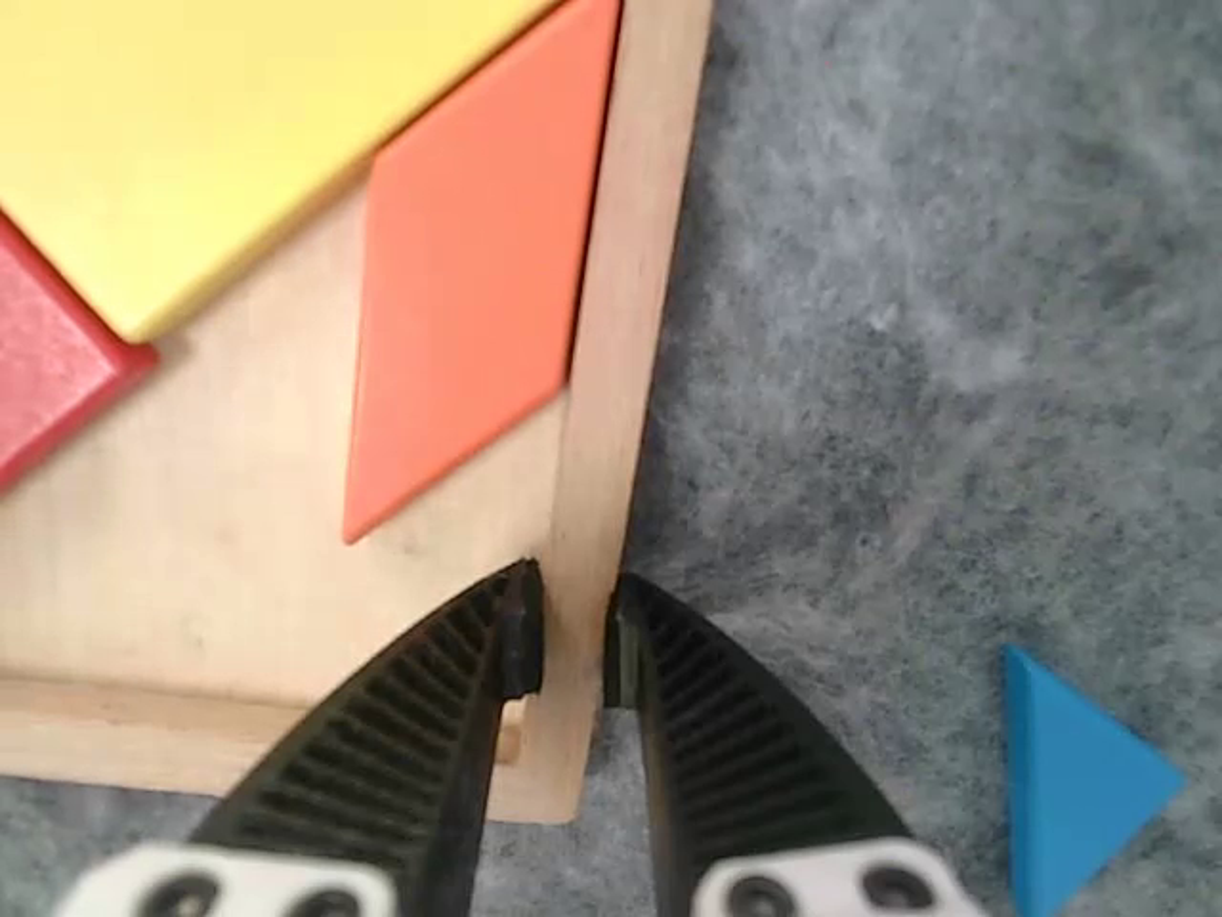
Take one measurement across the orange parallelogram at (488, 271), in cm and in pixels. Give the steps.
Actual span: about 2.6 cm
Edge pixels: (366, 253), (579, 285)
Span in the image = sqrt((579 - 366)^2 + (285 - 253)^2) = 215 px
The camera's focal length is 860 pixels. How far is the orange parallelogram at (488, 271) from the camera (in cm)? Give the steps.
Depth = focal length * actual span / span in the image = 860 * 2.6 / 215 = 10.4 cm
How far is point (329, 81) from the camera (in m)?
0.099
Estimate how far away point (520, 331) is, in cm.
10.8
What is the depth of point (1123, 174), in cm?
11.3
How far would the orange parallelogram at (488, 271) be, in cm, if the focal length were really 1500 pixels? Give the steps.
Depth = focal length * actual span / span in the image = 1500 * 2.6 / 215 = 18.1 cm
